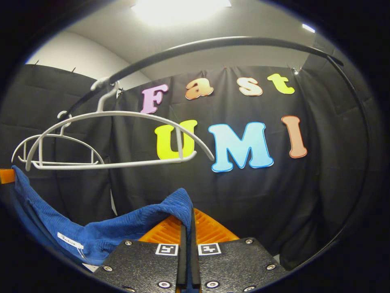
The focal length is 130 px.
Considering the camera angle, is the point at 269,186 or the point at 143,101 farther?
the point at 143,101

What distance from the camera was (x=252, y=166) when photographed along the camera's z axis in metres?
0.660

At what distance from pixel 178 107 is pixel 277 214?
1069 mm

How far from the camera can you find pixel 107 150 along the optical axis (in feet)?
3.141

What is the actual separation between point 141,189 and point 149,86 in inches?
40.66

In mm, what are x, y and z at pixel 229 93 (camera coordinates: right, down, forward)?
(249, -432, 841)

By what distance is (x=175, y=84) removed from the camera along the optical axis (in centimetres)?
101.4

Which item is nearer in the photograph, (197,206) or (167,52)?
(167,52)

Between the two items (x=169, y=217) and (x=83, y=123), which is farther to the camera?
(x=83, y=123)

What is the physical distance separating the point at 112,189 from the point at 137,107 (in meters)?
0.844

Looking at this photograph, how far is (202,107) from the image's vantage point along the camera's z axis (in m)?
0.868

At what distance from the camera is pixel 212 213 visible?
0.649 meters

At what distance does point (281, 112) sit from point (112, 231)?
0.962 m

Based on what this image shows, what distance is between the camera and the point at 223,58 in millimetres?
2029

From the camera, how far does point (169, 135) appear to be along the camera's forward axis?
892mm

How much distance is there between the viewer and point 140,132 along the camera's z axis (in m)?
0.961

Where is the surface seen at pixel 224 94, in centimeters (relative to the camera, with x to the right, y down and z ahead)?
(21.4, -42.3, 85.1)
